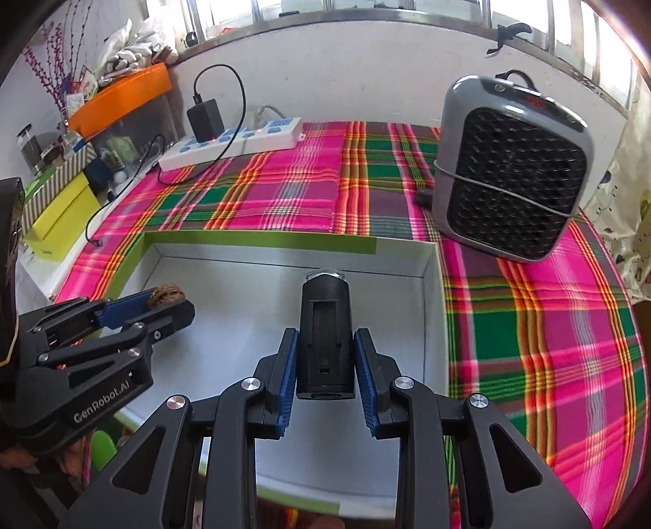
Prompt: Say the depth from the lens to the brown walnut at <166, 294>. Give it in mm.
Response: 146

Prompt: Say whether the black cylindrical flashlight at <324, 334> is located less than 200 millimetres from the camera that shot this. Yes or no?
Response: yes

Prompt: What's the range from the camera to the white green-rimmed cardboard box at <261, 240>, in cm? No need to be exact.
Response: 17

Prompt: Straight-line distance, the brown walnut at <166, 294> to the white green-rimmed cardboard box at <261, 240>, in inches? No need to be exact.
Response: 3

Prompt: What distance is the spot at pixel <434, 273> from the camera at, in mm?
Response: 135

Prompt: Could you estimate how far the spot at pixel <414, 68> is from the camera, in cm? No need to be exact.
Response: 30

